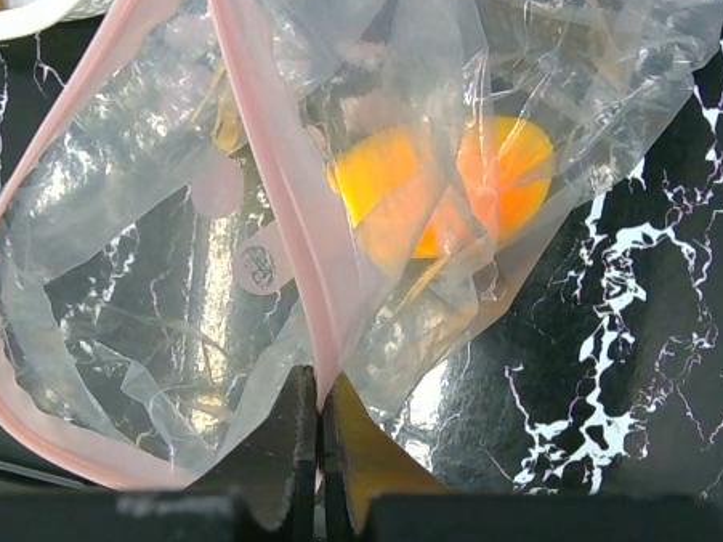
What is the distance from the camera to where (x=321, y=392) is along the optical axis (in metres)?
0.125

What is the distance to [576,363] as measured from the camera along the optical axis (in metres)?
0.372

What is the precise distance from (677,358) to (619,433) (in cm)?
5.5

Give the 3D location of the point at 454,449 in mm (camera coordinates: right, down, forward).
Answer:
(58, 112, 391)

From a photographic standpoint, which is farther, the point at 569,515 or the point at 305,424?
the point at 305,424

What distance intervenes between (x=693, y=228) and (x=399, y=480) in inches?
12.77

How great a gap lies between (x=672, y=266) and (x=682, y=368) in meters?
0.059

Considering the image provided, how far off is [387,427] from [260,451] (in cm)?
31.4

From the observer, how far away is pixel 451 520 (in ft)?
0.109

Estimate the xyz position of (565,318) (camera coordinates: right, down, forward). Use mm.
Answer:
(117, 28, 368)

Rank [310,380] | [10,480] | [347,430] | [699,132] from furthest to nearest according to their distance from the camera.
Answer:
1. [10,480]
2. [699,132]
3. [310,380]
4. [347,430]

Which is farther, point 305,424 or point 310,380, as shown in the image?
point 310,380

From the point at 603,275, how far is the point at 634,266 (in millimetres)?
17

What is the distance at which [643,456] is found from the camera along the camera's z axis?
0.375 metres

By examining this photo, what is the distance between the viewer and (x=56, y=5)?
0.291 m

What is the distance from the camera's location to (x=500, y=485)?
15.39 inches

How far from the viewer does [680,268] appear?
0.355 meters

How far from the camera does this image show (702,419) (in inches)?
14.42

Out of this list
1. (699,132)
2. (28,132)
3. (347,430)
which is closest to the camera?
(347,430)

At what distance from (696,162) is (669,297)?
0.074m

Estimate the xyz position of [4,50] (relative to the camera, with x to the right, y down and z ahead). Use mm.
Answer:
(-227, -140, 390)

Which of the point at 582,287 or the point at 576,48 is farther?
the point at 582,287

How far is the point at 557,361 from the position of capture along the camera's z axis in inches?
14.69
